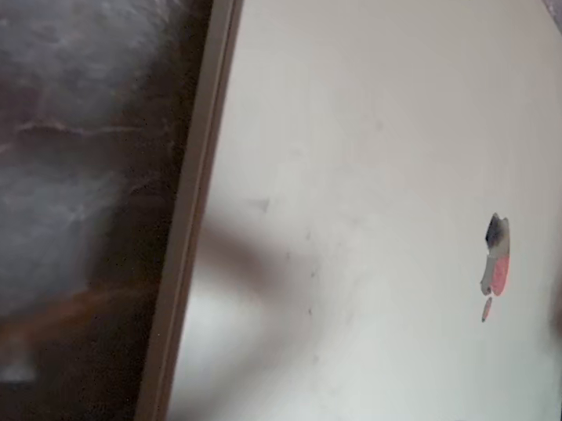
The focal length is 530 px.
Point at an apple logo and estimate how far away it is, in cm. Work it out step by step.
Location: (497, 237)
Endpoints: (491, 308), (500, 216)
Size in the image = sqrt((500 - 491)**2 + (308 - 216)**2) = 92 px
Real size ~ 3.4 cm
Distance = focal length * real size / size in the image = 530 * 3.4 / 92 = 19.6 cm
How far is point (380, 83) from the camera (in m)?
0.132
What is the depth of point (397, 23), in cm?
13.7
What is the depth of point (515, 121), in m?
0.214
